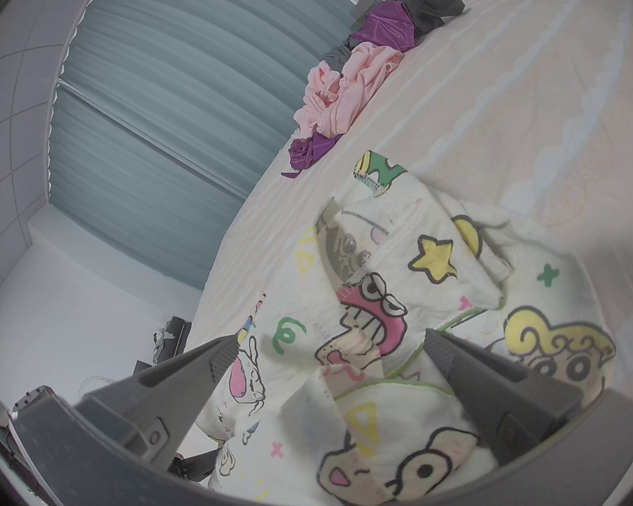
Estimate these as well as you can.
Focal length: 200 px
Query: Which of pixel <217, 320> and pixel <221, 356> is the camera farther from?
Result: Pixel <217, 320>
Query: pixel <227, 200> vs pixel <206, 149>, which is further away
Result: Pixel <227, 200>
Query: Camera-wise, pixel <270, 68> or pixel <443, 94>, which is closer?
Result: Pixel <443, 94>
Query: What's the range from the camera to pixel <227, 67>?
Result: 99.4 centimeters
